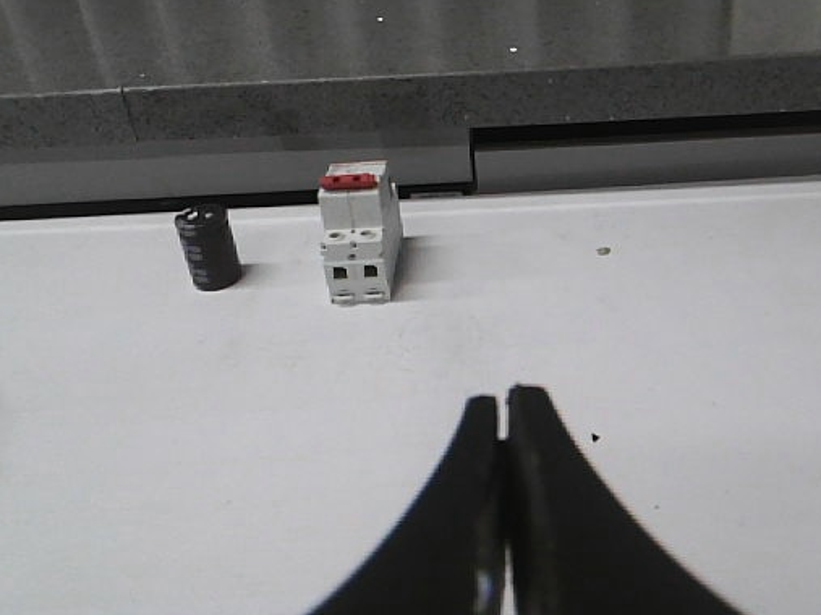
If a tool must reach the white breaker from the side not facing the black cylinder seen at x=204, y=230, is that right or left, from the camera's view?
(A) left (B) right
B
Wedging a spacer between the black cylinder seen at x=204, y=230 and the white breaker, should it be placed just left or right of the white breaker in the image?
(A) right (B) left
B
